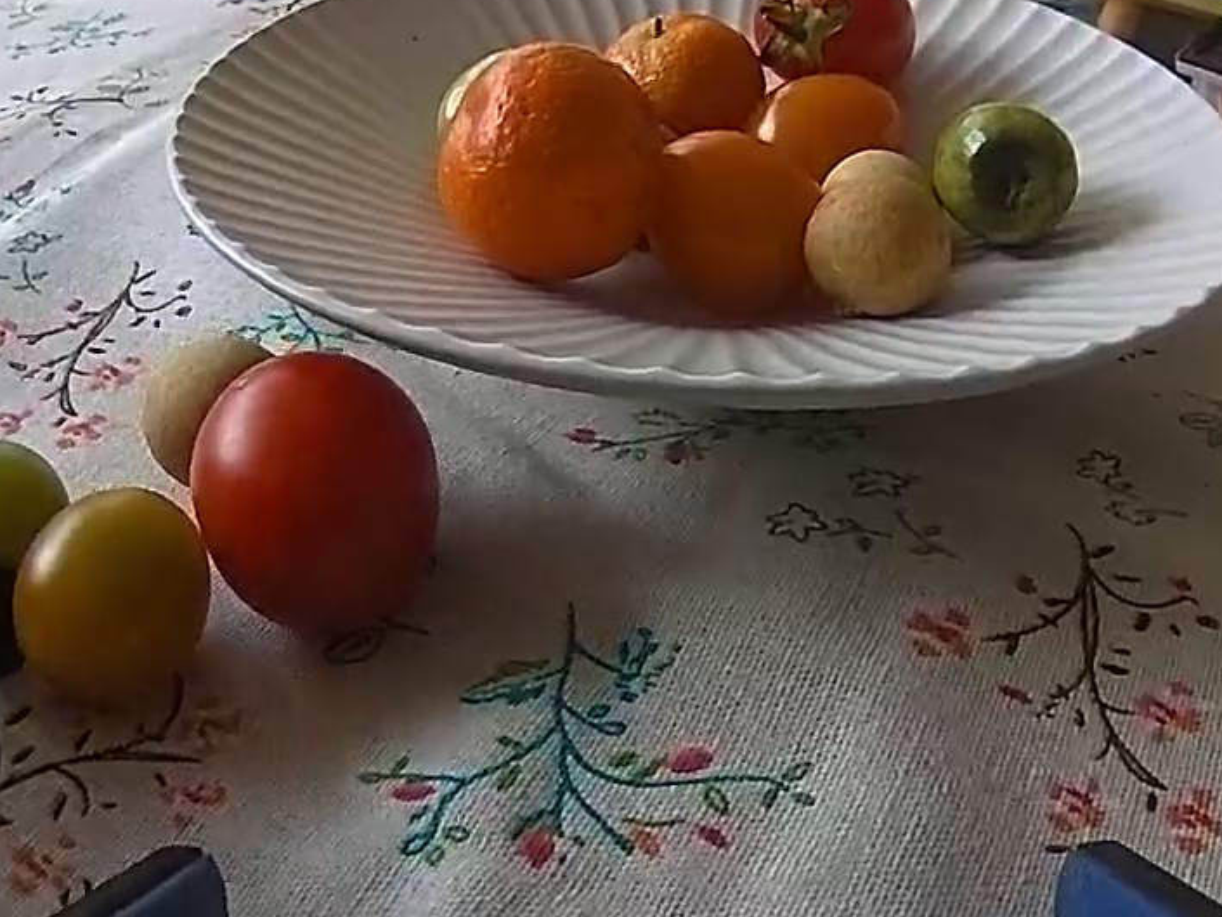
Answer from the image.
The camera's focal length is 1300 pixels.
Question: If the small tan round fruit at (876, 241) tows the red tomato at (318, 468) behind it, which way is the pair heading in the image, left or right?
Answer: right

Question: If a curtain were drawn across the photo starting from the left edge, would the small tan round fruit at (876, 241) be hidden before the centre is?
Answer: no

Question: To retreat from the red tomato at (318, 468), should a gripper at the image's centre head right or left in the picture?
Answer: right

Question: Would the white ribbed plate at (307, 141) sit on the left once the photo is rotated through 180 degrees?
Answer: no

